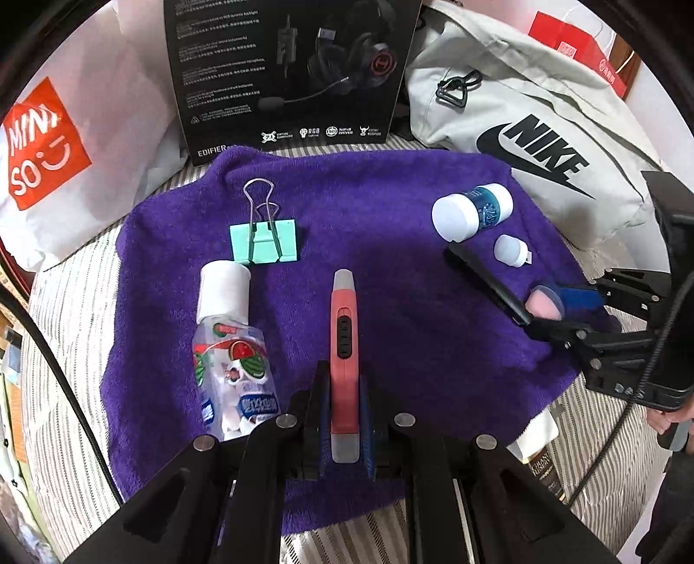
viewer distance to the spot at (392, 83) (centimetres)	19.1
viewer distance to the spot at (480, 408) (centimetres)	13.7
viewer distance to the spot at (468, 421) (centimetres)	13.3
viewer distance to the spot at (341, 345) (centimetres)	11.2
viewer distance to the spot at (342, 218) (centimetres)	19.0
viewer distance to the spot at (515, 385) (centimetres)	14.3
